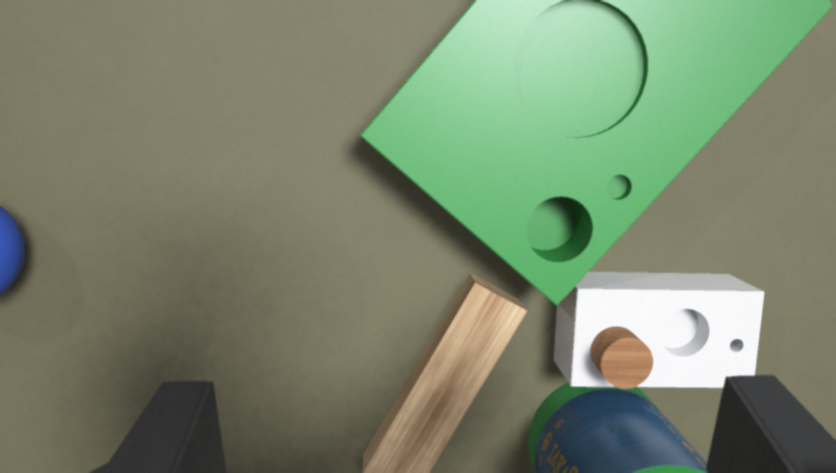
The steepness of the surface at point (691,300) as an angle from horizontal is 0°.
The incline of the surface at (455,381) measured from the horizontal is 0°.
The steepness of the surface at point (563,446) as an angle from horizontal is 90°.
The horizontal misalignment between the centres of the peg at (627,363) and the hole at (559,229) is 5 cm.
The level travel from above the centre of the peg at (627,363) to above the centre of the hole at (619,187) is 6 cm.
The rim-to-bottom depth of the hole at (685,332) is 1 cm.
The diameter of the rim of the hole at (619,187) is 1 cm.
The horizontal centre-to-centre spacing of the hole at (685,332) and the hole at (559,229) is 7 cm.
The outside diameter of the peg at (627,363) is 2 cm.
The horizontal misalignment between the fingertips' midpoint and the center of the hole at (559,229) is 5 cm.
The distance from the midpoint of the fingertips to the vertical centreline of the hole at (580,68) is 9 cm.
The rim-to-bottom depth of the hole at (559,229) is 2 cm.
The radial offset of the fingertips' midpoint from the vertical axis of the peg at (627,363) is 8 cm.
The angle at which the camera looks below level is 79°.
